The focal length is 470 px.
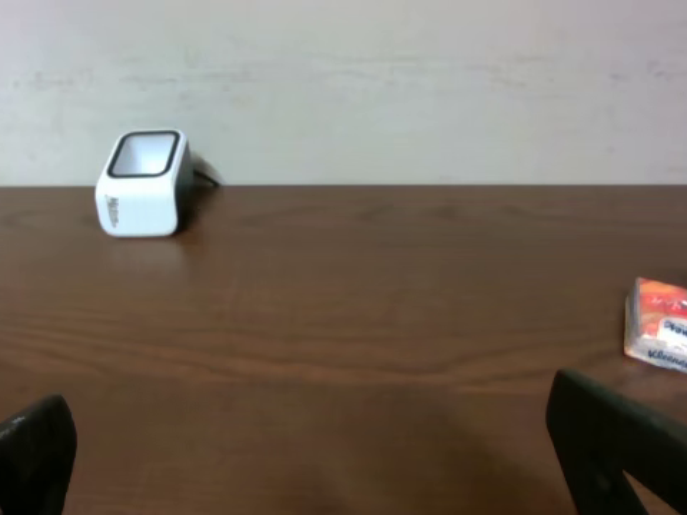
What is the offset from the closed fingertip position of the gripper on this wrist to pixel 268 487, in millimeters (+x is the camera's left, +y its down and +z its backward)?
(32, 93, -161)

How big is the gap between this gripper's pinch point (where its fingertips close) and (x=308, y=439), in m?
0.204

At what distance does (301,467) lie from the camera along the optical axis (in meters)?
0.267

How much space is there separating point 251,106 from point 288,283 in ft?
0.865

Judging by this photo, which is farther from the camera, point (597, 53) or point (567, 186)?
point (567, 186)

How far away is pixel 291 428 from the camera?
289mm

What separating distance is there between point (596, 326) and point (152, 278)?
0.383 metres

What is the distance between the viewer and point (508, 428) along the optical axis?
295 mm

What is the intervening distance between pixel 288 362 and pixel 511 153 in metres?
0.408

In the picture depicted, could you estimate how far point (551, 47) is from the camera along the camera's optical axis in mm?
528

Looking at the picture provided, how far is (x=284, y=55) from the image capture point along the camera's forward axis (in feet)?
1.758

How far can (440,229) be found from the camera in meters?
0.513

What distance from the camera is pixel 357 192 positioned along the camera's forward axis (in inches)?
23.66

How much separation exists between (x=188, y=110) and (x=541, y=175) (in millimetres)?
453

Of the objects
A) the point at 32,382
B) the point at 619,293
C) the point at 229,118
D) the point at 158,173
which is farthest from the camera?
the point at 229,118

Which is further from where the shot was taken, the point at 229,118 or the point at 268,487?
the point at 229,118

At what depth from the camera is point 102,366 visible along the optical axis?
1.079 ft

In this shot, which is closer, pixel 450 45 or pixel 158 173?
pixel 158 173

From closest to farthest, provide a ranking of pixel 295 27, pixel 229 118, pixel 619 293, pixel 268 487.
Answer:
pixel 268 487 → pixel 619 293 → pixel 295 27 → pixel 229 118

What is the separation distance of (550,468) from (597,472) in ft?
0.706

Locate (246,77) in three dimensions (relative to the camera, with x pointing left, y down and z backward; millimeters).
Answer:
(117, -217, -550)

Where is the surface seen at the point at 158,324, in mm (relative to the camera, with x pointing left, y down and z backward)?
(154, 55, -372)

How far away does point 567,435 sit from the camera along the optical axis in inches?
3.54

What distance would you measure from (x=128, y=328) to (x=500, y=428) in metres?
0.286

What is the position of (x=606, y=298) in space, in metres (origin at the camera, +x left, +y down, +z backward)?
(-0.219, 0.034, -0.412)

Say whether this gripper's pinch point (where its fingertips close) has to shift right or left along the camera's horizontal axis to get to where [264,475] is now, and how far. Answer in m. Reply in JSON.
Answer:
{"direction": "left", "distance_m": 0.036}

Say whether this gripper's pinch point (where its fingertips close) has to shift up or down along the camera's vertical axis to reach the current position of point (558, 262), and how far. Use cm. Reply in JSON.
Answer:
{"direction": "up", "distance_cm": 3.0}
